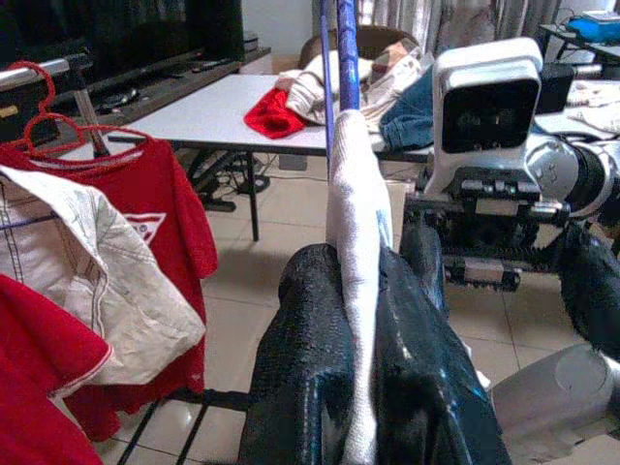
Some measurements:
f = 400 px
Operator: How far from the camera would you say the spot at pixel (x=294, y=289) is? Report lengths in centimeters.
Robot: 7.3 cm
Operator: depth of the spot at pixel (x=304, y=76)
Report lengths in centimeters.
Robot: 90.6 cm
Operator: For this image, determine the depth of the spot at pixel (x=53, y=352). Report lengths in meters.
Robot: 0.445 m
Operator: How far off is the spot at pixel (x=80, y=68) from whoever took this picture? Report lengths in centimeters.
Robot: 63.9 cm
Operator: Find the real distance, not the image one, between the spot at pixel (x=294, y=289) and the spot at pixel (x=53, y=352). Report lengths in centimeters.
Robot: 49.3 cm
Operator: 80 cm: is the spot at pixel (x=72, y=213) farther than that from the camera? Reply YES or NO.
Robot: NO
